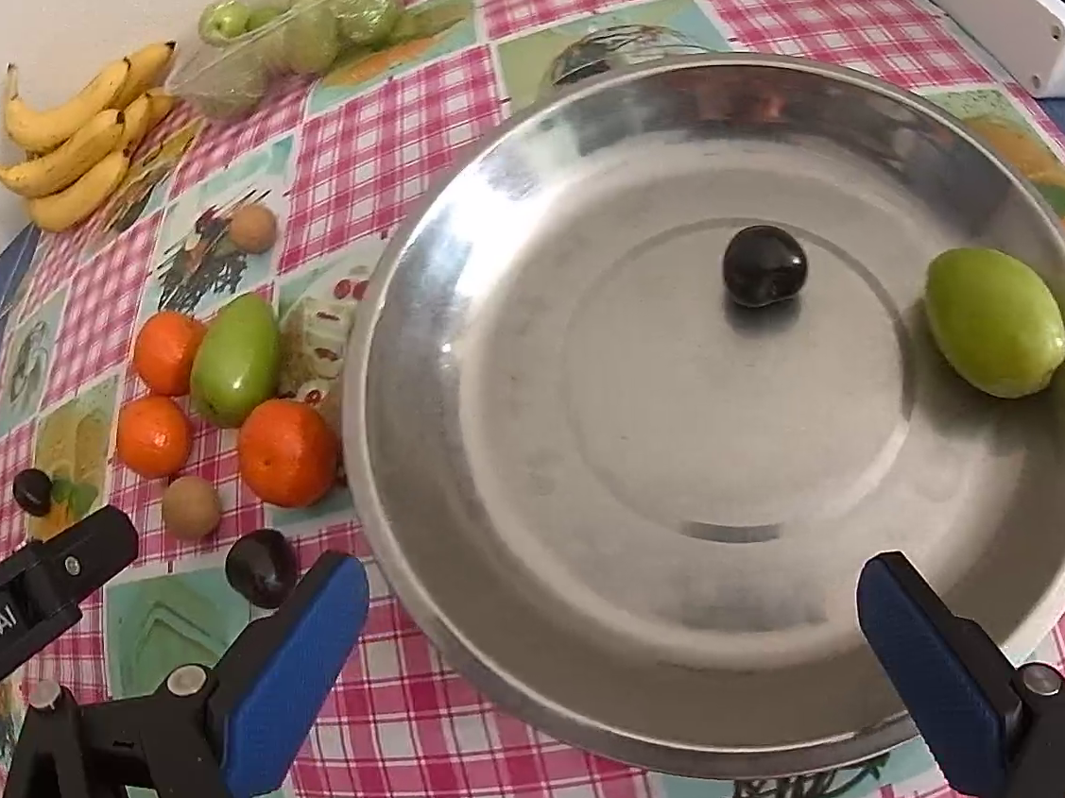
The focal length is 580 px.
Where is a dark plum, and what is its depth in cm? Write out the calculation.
Position in the image: (762, 265)
Endpoints: (754, 226), (775, 306)
Apparent span = sqrt((775 - 754)^2 + (306 - 226)^2) = 83 px
Physical span ≈ 2.6 cm
Distance = focal length * physical span / apparent span = 580 * 2.6 / 83 = 18.2 cm
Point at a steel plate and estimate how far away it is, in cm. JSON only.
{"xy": [516, 404], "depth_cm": 18.8}
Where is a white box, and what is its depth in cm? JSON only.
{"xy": [1012, 11], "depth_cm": 19.4}
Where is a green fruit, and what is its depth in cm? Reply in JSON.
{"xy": [996, 320], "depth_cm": 13.4}
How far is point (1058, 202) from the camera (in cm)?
18.0
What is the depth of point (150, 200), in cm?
31.0
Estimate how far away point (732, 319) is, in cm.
18.6
